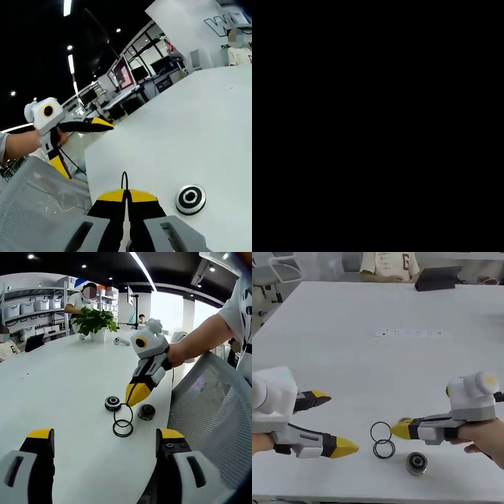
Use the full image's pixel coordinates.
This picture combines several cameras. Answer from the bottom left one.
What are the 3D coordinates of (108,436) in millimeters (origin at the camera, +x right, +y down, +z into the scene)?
(-33, 123, 209)

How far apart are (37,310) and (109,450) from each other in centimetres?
244.0

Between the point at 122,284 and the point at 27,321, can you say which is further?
the point at 122,284

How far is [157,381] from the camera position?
0.210 m

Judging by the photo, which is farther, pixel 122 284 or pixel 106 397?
pixel 122 284

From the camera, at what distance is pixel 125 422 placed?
0.812 ft

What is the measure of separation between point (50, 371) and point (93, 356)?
25.3cm

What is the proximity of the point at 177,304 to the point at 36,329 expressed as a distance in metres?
5.501

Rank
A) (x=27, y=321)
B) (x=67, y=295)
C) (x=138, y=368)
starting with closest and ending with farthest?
(x=138, y=368)
(x=27, y=321)
(x=67, y=295)

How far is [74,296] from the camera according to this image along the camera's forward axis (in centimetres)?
114.3

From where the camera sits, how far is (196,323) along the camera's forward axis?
12.850 ft

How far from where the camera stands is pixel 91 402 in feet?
0.952

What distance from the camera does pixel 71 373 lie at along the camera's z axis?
16.38 inches

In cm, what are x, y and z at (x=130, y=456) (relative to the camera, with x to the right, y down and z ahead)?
(1.5, 15.0, 17.6)

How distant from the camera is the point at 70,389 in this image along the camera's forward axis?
325mm

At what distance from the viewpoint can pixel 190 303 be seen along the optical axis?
3.697 m

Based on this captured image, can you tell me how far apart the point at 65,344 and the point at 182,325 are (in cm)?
514.4
